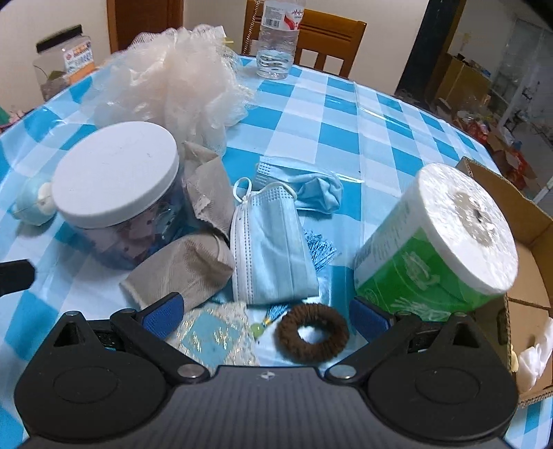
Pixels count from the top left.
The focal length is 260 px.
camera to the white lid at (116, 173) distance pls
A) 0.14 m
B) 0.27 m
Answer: A
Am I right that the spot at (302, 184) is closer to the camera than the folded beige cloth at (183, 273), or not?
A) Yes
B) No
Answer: B
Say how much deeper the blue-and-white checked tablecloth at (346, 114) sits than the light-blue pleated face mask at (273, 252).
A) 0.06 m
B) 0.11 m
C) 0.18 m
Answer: C
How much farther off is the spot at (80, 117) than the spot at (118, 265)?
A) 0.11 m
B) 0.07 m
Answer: A
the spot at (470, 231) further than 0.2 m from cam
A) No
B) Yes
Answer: A
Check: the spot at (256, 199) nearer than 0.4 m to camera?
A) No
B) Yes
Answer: B
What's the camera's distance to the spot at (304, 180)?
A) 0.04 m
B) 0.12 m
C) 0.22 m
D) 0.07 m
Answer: C
